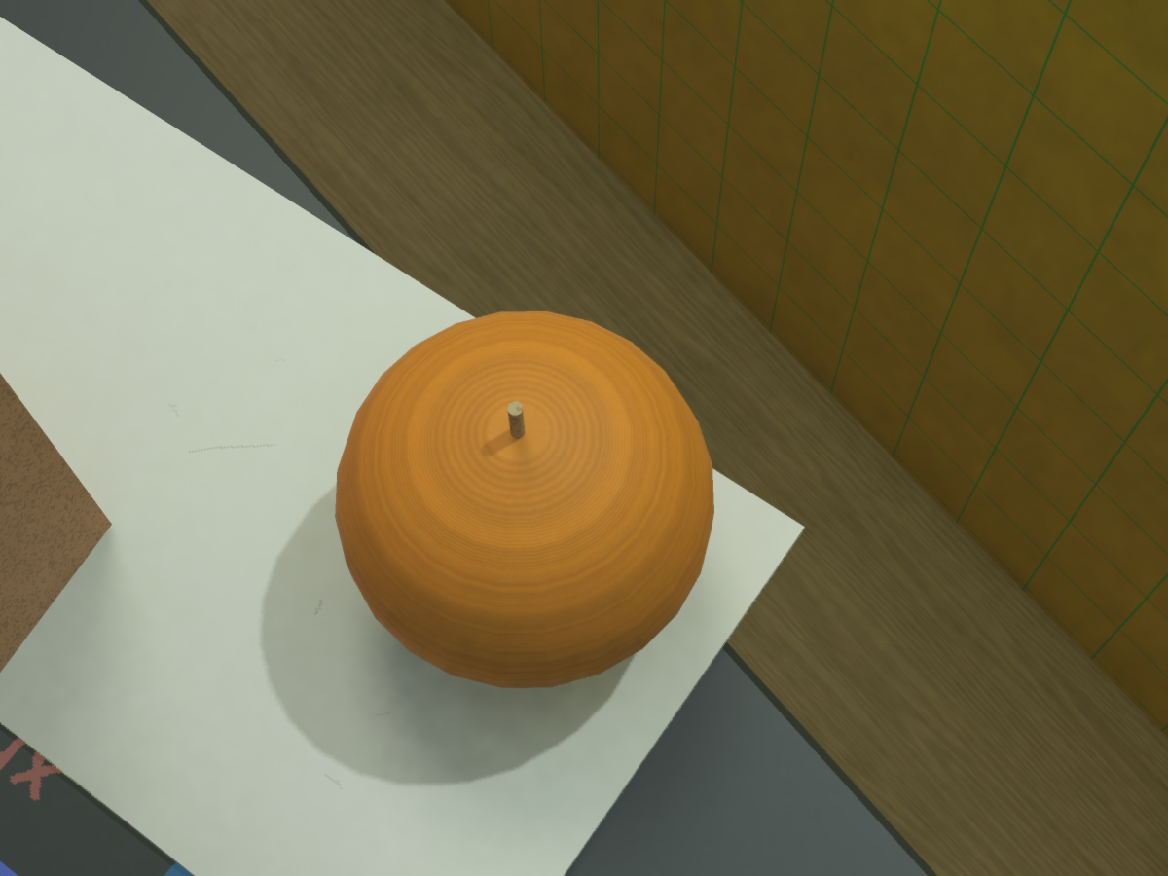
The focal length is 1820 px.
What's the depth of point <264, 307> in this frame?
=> The camera is separated from point <264, 307> by 15.4 inches.
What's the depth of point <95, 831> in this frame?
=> The camera is separated from point <95, 831> by 11.1 inches.
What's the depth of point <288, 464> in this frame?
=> The camera is separated from point <288, 464> by 14.8 inches.
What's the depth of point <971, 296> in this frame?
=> The camera is separated from point <971, 296> by 35.4 inches.
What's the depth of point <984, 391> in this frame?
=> The camera is separated from point <984, 391> by 37.6 inches.
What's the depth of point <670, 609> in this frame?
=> The camera is separated from point <670, 609> by 12.8 inches.
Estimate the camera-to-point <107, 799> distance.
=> From the lens, point <107, 799> is about 13.8 inches away.
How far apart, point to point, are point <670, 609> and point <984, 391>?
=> Taking depth into account, point <670, 609> and point <984, 391> are 26.0 inches apart.
